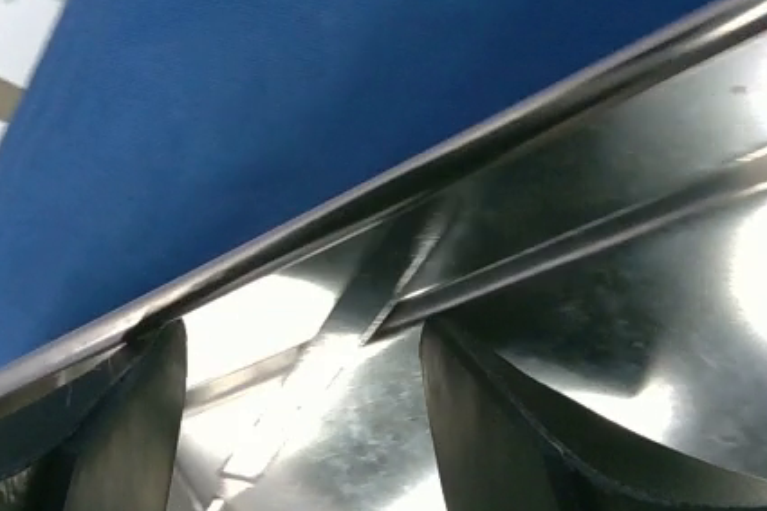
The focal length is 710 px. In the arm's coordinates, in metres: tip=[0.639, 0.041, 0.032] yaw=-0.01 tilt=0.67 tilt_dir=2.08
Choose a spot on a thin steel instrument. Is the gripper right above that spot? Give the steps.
Thin steel instrument: at (323, 349)
Going straight down, the gripper lands at: (312, 327)
Offset right in the picture ≈ 0.002 m
Offset up in the picture ≈ -0.005 m
Picture right, in the arm's axes = (cos(yaw), sin(yaw)) = (cos(-0.01), sin(-0.01)) = (1.000, -0.010)
Picture up, in the arm's axes = (-sin(yaw), cos(yaw)) = (0.010, 1.000)
Move = offset right × picture right + offset up × picture up = 0.002 × (1.000, -0.010) + (-0.005) × (0.010, 1.000) = (0.002, -0.005) m
New position = tip + move = (0.639, 0.041) + (0.002, -0.005) = (0.641, 0.036) m
Distance to move = √(0.002² + (-0.005)²) = 0.005 m
Lined up (within 0.02 m)? 0.005 < 0.02, so yes
